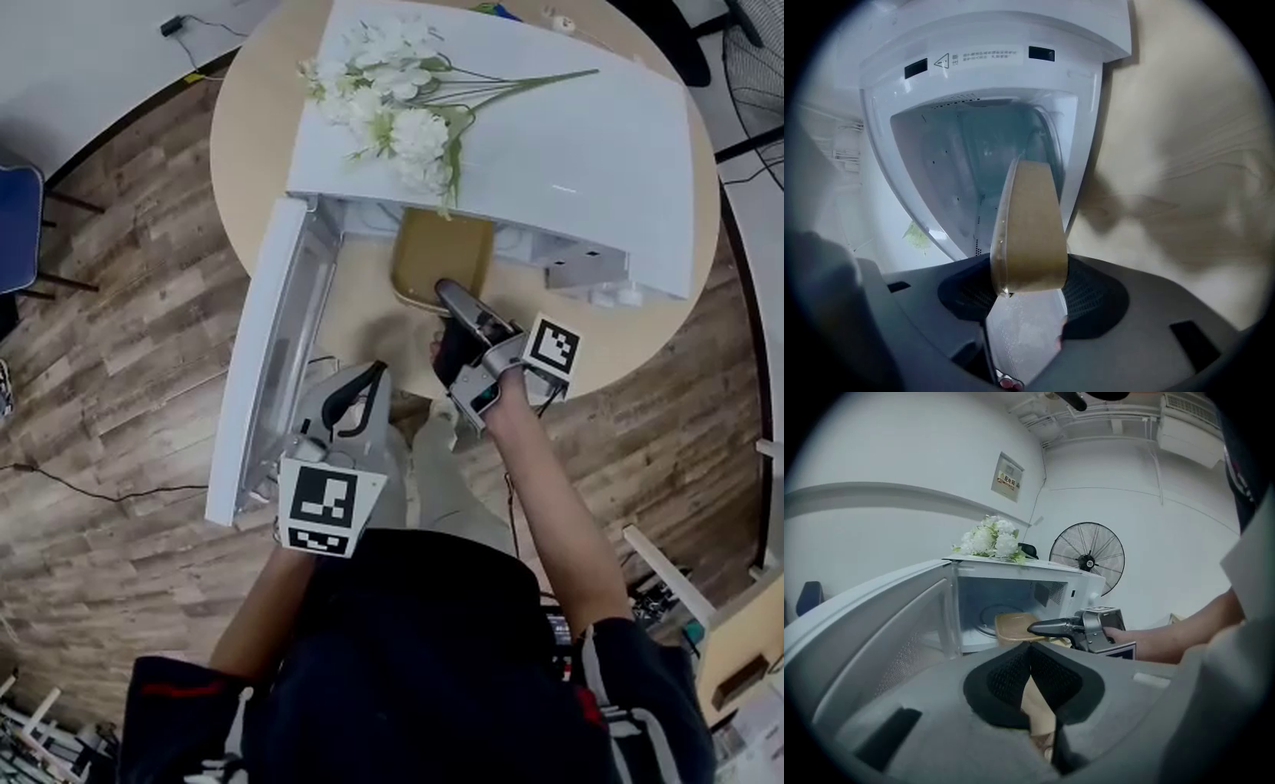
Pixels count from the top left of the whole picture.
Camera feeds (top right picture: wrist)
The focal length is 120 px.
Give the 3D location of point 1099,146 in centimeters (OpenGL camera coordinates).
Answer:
(9.0, 6.8, -13.2)

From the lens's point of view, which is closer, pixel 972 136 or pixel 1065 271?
pixel 1065 271

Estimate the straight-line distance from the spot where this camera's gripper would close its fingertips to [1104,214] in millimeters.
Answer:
123

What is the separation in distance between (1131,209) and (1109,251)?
7.8cm

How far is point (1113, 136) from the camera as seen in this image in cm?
10.7

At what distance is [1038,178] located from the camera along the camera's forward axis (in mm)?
116

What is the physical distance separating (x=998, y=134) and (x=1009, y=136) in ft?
0.109

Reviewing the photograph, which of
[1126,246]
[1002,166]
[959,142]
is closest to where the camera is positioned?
[1126,246]

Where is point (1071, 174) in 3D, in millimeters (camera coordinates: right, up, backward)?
(53, 31, -148)

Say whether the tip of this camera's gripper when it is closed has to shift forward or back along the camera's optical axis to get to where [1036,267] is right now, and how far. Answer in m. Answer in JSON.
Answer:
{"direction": "back", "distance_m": 0.036}

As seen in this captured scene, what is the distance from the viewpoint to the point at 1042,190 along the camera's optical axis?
0.109 meters

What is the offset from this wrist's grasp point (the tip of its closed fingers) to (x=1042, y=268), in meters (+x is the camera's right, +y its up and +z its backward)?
(0.015, 0.005, 0.036)

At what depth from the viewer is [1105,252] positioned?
0.151 meters

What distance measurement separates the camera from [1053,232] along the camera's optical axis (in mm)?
88

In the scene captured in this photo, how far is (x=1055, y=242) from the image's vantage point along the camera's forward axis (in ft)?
0.271

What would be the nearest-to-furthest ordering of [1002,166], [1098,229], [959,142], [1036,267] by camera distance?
[1036,267], [1098,229], [959,142], [1002,166]

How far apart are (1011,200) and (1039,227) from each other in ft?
0.108

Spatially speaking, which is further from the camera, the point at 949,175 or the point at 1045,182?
the point at 949,175

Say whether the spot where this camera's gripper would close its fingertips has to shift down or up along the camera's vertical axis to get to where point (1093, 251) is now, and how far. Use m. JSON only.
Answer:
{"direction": "down", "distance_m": 0.043}

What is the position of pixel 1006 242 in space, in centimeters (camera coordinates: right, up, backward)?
(-1.7, -3.1, -7.6)

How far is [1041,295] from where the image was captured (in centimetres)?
19.8

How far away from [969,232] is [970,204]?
11.8 cm

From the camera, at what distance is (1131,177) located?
10.0cm

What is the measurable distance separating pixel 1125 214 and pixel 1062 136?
124mm

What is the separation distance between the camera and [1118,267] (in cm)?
5.4

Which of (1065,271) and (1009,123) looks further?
(1009,123)

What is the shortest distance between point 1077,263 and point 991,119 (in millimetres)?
371
